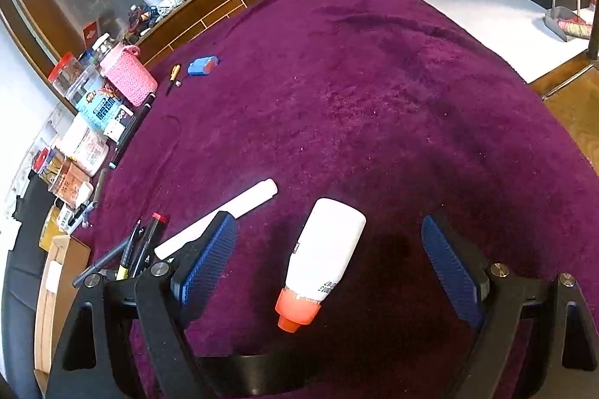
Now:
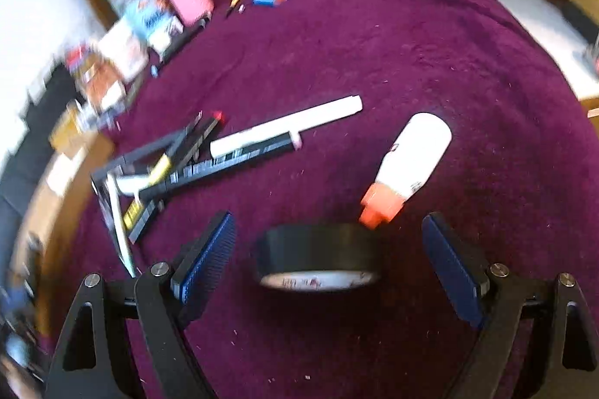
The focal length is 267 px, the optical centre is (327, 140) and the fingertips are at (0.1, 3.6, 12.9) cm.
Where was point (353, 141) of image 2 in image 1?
[274, 230]
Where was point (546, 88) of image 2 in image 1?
[492, 102]
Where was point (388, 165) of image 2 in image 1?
[293, 269]
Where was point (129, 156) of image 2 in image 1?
[98, 263]
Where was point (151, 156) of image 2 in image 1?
[116, 260]
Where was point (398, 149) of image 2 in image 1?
[300, 250]
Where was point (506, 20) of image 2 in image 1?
[436, 26]
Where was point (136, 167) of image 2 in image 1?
[106, 272]
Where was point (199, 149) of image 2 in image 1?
[148, 254]
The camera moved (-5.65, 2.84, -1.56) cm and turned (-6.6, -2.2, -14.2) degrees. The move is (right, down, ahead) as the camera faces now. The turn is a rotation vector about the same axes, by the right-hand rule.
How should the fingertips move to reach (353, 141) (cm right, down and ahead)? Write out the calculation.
Match in image 1: (274, 230)
Lens distortion: small
Corrected for the turn = (274, 230) rotated by (6.6, 2.2, 14.2) degrees = (270, 183)
Parallax in x = 270 − 353 = -83 px
Pixels from centre = 270 − 327 = -57 px
Depth = (focal length × move right − pixels from centre × move ahead) ÷ parallax = (267 × (-5.65) − (-57) × (-1.56)) ÷ (-83) = (-1508.55 − 88.92) ÷ (-83) = -1597.47 ÷ (-83) = 19.2 cm
Right of the camera = (x − centre x) × depth ÷ focal length = (353 − 327) × 19.2 ÷ 267 = 1.9 cm
Down from the camera = (y − centre y) × depth ÷ focal length = (141 − 140) × 19.2 ÷ 267 = 0.1 cm
From the fingertips = (right, down, depth) − fingertips = (1.9, 0.1, 19.2) − (0.1, 3.6, 12.9) = (1.8, -3.5, 6.3) cm
Is that point where the fingertips would close? no
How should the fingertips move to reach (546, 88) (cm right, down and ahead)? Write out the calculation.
Match in image 1: (492, 102)
Lens distortion: too large to triangulate
Depth ≈ 15.2 cm
Right of the camera ≈ 17.0 cm
Down from the camera ≈ -4.1 cm
From the fingertips = (right, down, depth) − fingertips = (17.0, -4.1, 15.2) − (0.1, 3.6, 12.9) = (16.9, -7.7, 2.3) cm
Is that point where the fingertips would close? no
